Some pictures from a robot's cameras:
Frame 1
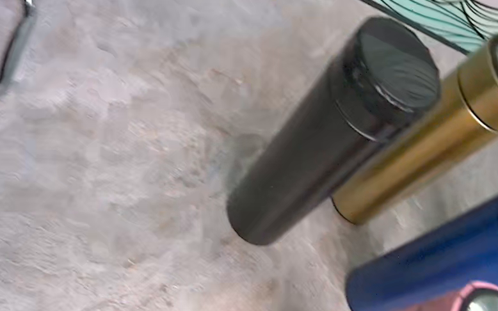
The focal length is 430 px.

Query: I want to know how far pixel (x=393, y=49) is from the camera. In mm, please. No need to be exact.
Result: That's 252 mm.
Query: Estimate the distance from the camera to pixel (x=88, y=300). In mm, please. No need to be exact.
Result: The depth is 343 mm.
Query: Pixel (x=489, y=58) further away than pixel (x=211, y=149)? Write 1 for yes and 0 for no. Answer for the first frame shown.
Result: 0
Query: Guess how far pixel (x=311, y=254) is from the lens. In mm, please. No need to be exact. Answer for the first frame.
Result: 433 mm from the camera.
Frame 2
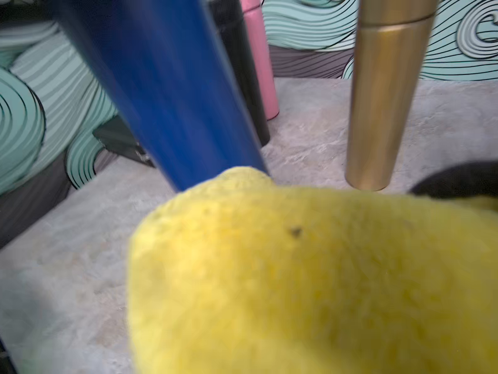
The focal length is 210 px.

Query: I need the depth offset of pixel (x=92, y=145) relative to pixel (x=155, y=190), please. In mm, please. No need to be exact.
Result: Around 134 mm deeper.
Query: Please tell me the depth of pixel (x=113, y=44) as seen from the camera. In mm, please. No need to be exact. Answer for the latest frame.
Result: It's about 96 mm away.
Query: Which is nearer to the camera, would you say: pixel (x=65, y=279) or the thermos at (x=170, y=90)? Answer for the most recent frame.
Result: Closer: the thermos at (x=170, y=90)
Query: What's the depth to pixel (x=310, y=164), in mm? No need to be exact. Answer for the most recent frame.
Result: Close to 359 mm.
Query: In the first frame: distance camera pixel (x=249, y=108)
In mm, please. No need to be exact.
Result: Close to 490 mm.
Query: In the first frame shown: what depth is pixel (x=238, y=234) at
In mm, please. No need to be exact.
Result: Approximately 414 mm.
